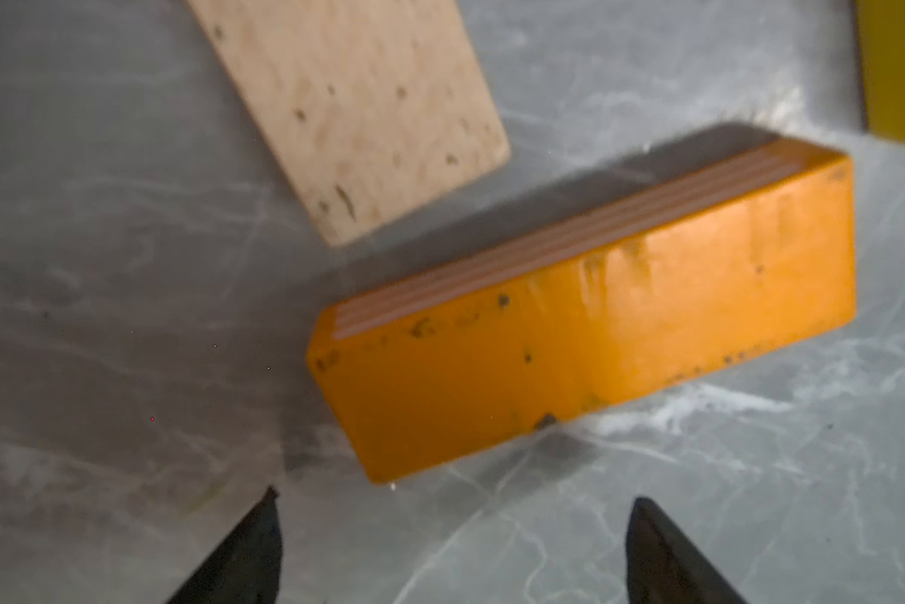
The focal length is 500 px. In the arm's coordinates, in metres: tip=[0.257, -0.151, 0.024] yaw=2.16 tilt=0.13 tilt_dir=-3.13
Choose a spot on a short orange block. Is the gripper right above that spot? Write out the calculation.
Short orange block: at (707, 271)
Spot straight below the gripper: (454, 481)
Offset right in the image ≈ 0.039 m
Offset up in the image ≈ 0.051 m
Image right, in the arm's axes = (cos(yaw), sin(yaw)) = (cos(2.16), sin(2.16)) = (-0.556, 0.831)
Image up, in the arm's axes = (-sin(yaw), cos(yaw)) = (-0.831, -0.556)
Move = offset right · image right + offset up · image up = 0.039 · (-0.556, 0.831) + 0.051 · (-0.831, -0.556) = (-0.064, 0.004) m
New position = tip + move = (0.257, -0.151) + (-0.064, 0.004) = (0.193, -0.147) m
Length of the move = √((-0.064)² + 0.004²) = 0.064 m
Lined up (within 0.02 m)? 0.064 ≥ 0.02, so no
